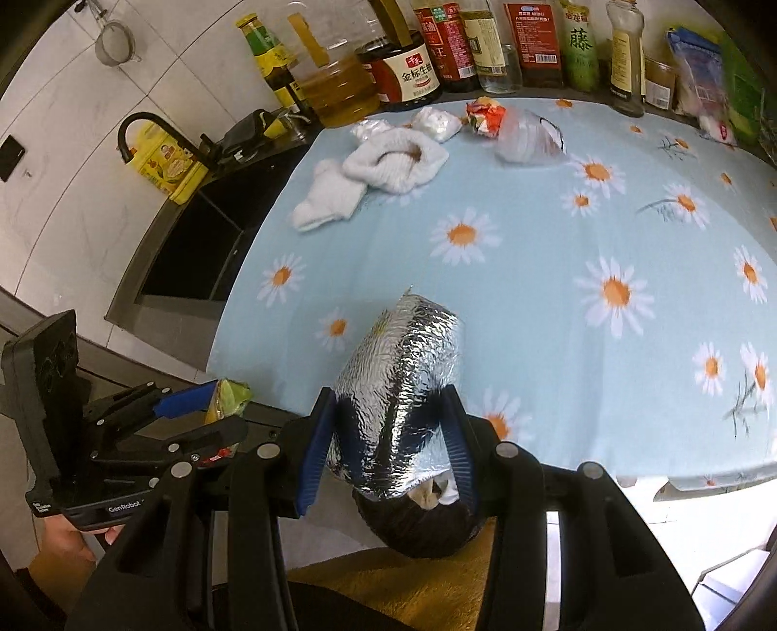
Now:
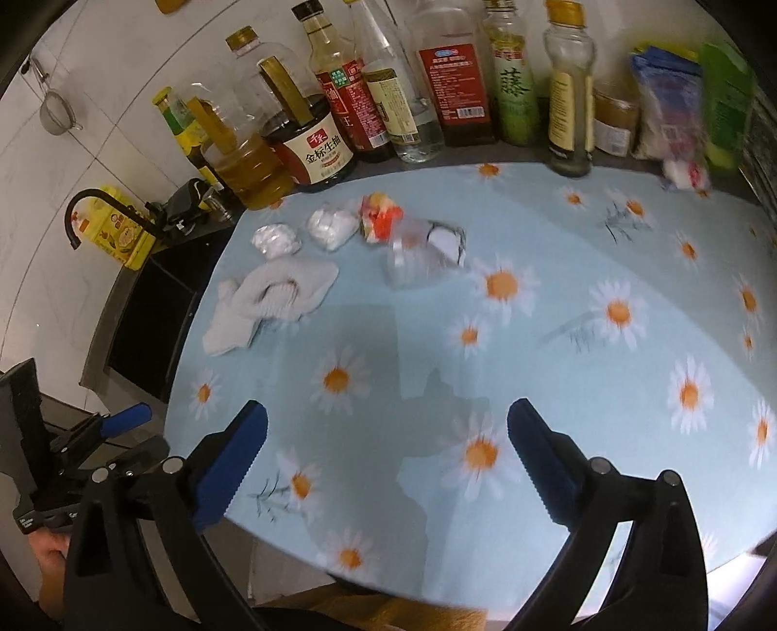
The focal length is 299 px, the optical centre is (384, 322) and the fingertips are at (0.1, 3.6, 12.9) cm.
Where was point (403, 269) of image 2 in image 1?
[522, 144]
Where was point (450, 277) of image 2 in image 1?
[555, 163]
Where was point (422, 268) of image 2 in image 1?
[534, 149]
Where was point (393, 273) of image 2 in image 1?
[508, 152]
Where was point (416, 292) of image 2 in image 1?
[528, 171]
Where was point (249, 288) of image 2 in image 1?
[365, 152]
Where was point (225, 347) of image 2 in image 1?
[323, 216]
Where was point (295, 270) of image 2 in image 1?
[418, 137]
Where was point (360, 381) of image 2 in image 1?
[488, 234]
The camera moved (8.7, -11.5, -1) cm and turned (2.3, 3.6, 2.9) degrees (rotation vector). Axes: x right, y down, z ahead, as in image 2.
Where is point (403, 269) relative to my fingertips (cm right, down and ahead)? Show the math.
Match in image 1: (522, 144)
Lens distortion: too large to triangulate
Depth by eye ≈ 23.9 cm
Right of the camera = (x - centre x) * depth / focal length = (403 - 384) * 23.9 / 299 = 1.5 cm
Down from the camera = (y - centre y) * depth / focal length = (269 - 322) * 23.9 / 299 = -4.2 cm
Offset = (right, down, depth) - fingertips = (1.5, -4.2, 23.9) - (0.1, 3.6, 12.9) = (1.4, -7.8, 11.0) cm
Would the fingertips close on that exact spot? no
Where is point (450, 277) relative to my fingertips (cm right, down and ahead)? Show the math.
Match in image 1: (555, 163)
Lens distortion: too large to triangulate
Depth by eye ≈ 25.4 cm
Right of the camera ≈ 5.8 cm
Down from the camera ≈ -3.9 cm
Offset = (right, down, depth) - fingertips = (5.8, -3.9, 25.4) - (0.1, 3.6, 12.9) = (5.7, -7.5, 12.5) cm
Would the fingertips close on that exact spot? no
